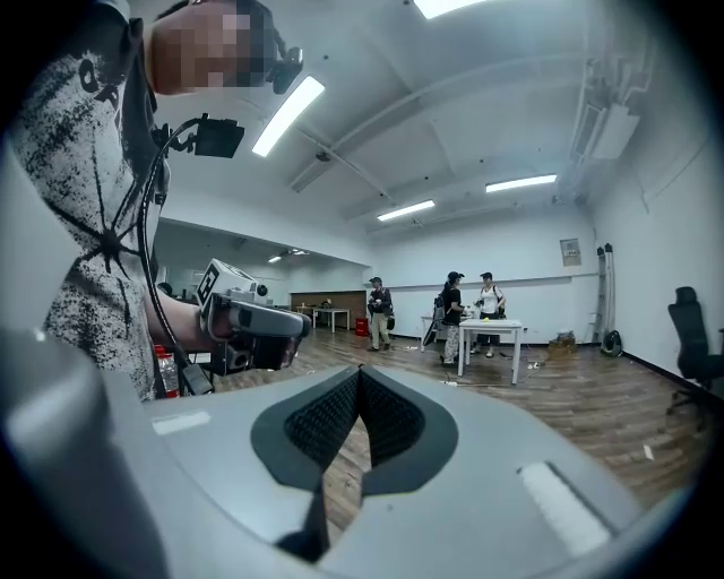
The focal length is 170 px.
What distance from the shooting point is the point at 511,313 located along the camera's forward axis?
2.98 meters

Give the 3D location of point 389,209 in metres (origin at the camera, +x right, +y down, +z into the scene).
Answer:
(0.650, -1.684, 3.775)

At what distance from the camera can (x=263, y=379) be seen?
182.8 cm

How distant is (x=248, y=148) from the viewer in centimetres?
219.3

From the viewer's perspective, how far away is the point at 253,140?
2.08m

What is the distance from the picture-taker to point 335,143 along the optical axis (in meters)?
2.24

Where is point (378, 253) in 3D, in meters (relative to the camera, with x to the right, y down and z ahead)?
(0.503, -0.856, 5.104)

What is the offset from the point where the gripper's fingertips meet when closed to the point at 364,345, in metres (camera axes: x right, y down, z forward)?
(0.078, 1.403, 3.681)

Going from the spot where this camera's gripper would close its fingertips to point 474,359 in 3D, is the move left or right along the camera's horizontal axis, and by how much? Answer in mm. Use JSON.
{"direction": "right", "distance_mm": 2021}

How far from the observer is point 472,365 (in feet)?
7.57

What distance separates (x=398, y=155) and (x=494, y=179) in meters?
1.87

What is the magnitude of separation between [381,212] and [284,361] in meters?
4.27

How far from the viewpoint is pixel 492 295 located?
262.4 cm

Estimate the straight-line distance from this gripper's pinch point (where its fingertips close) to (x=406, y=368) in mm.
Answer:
2769

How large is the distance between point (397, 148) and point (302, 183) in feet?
6.20

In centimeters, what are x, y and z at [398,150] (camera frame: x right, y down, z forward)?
(62.9, -223.0, 245.6)

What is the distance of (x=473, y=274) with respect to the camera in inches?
138.91

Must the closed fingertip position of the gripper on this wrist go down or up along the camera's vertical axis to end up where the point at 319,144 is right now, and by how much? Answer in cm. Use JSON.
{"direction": "up", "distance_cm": 209.6}

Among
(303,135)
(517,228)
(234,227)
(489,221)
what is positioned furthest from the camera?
(489,221)

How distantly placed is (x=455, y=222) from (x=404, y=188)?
1.55 meters

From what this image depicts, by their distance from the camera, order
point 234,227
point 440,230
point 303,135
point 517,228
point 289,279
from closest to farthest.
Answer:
1. point 303,135
2. point 234,227
3. point 517,228
4. point 440,230
5. point 289,279

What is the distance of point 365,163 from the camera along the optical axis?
9.112 feet

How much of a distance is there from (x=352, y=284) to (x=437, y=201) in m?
3.46

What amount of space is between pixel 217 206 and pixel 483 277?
4725 millimetres

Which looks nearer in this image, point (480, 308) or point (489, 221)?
point (480, 308)

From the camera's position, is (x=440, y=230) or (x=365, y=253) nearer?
(x=440, y=230)

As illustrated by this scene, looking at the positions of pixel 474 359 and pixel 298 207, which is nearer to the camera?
pixel 474 359
